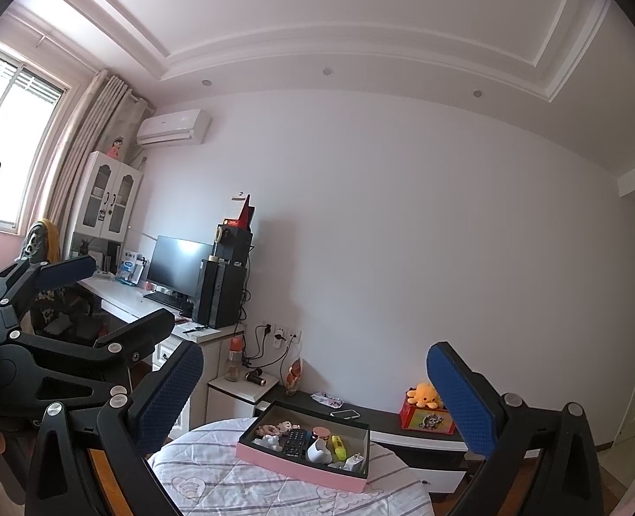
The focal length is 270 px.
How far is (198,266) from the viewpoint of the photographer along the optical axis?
5.305ft

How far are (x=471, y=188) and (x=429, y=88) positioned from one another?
76.2 centimetres

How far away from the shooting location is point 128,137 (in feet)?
6.515

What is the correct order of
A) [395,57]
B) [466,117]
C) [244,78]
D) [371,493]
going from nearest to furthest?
[371,493]
[395,57]
[466,117]
[244,78]

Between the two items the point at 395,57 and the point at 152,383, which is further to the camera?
the point at 395,57

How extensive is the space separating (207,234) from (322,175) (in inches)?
35.77

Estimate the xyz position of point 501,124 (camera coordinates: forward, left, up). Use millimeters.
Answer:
(1508, -1405, 1032)

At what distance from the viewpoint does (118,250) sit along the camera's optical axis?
77.45 inches

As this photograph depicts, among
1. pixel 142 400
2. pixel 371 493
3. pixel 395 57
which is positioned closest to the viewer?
pixel 142 400

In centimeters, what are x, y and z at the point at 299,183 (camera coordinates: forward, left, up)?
(173.6, 11.6, 49.3)

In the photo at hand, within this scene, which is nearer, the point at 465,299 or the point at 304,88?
the point at 465,299

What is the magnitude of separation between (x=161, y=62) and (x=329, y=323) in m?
2.594

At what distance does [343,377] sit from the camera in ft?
4.938

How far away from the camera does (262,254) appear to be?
5.609ft

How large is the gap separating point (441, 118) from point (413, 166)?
1.613 ft

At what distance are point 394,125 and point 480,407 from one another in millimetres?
1939

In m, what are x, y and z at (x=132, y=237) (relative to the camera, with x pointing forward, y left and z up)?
(1.999, 1.657, 0.197)

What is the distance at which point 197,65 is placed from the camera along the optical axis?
5.391 ft

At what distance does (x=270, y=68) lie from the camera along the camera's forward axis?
1635mm

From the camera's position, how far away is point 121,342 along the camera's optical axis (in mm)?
98

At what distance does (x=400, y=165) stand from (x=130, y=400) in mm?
1797

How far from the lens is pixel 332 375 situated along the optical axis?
152.0 centimetres

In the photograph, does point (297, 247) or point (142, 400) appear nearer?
point (142, 400)
